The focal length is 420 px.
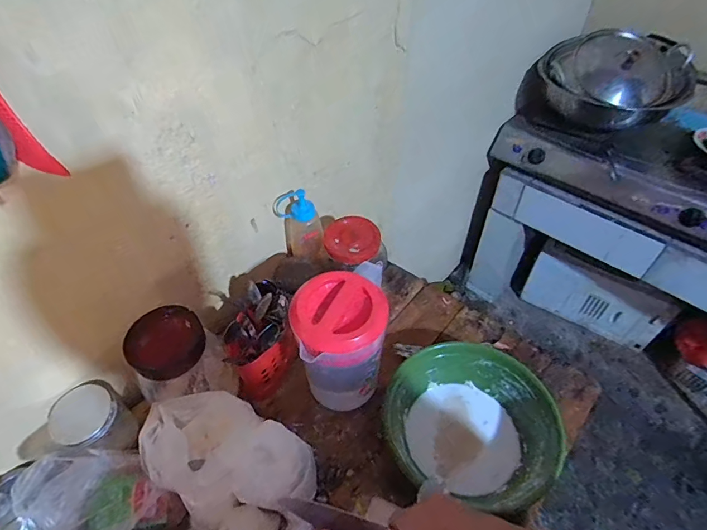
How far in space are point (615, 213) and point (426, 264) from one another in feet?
2.536

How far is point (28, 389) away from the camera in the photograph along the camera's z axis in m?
0.580

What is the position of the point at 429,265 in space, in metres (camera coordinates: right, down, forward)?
(0.336, 0.002, 1.870)

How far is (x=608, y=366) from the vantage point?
5.362 ft

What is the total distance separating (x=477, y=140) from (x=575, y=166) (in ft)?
1.056

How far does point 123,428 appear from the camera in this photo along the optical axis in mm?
645

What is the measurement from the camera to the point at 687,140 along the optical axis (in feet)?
4.173

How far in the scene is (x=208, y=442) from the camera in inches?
20.15

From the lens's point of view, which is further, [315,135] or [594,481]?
[594,481]

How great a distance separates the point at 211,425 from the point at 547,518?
121.8 centimetres

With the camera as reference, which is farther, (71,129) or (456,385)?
(456,385)

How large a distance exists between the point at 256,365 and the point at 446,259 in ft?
4.260

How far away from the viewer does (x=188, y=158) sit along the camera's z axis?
0.578 metres

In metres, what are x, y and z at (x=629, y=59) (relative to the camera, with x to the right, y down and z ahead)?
(0.792, -0.592, 1.239)

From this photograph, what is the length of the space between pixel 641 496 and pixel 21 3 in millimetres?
1855

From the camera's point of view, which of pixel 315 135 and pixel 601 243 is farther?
pixel 601 243

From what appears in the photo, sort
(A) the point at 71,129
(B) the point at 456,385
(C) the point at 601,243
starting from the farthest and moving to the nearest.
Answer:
1. (C) the point at 601,243
2. (B) the point at 456,385
3. (A) the point at 71,129

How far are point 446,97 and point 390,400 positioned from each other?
3.780 feet

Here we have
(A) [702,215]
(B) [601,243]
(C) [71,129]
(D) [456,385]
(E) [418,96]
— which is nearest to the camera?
(C) [71,129]

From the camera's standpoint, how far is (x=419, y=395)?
0.689 meters

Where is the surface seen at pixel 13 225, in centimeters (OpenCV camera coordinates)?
(-37.8, -4.4, 45.0)

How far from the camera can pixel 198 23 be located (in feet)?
1.621

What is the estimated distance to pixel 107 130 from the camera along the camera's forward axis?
0.476 metres
